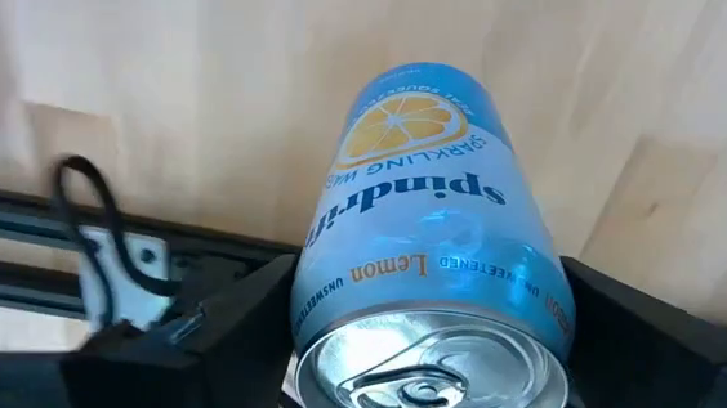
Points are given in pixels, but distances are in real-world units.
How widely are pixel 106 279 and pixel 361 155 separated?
8.38 inches

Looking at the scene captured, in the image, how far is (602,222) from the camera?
24.2cm

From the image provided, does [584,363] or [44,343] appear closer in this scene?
[584,363]

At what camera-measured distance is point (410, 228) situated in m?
0.077

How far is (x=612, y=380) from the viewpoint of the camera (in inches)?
3.00

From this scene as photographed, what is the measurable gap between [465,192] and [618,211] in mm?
201

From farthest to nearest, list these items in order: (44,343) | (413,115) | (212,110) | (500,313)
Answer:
(44,343), (212,110), (413,115), (500,313)

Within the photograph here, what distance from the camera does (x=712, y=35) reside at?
19.3cm

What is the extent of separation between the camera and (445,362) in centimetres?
7.6

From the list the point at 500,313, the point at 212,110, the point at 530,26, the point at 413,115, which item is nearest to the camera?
the point at 500,313

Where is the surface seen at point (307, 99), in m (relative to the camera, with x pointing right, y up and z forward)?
(-0.029, 0.054, 0.216)

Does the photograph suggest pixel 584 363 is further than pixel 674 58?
No

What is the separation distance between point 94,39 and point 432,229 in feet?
0.702

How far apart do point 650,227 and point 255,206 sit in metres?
0.234

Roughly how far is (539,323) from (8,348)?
39.1 cm

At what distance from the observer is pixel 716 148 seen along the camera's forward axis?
21.9cm

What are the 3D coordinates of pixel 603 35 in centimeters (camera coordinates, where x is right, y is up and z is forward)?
(11.5, 8.1, 19.5)

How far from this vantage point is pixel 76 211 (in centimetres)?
24.0

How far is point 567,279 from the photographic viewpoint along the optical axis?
0.276 feet

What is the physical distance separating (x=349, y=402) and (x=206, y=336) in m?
0.035

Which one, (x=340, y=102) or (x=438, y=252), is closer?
(x=438, y=252)

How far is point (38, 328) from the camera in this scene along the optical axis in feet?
0.986

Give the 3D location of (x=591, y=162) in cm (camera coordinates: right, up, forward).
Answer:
(12.5, 2.3, 22.6)
